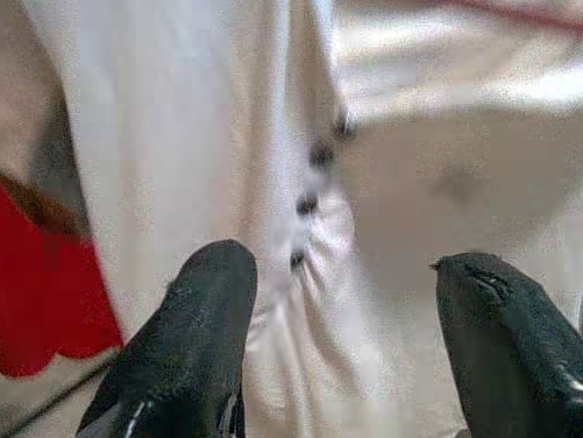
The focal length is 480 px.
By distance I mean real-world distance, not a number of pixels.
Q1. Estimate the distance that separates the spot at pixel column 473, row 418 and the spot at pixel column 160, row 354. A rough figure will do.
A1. Around 5cm.

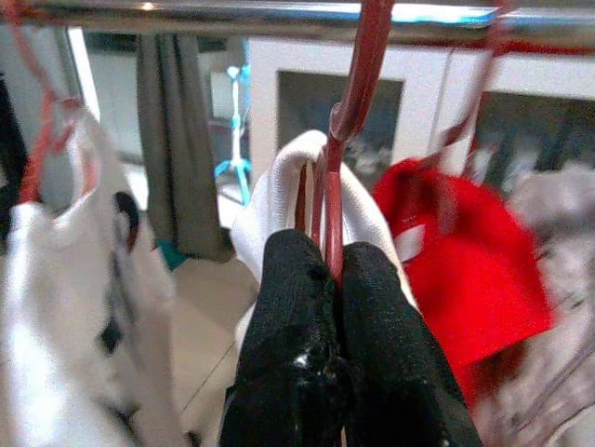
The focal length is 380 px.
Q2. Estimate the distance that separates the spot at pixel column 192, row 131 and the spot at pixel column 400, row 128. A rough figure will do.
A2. Around 72cm.

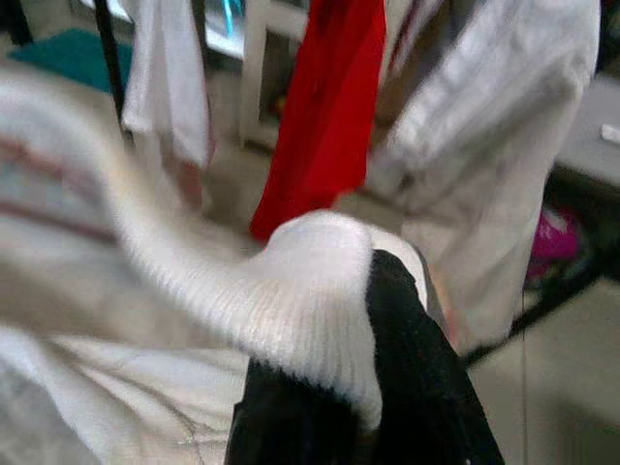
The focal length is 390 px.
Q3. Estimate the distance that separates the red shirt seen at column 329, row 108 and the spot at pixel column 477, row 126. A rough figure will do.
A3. Around 16cm.

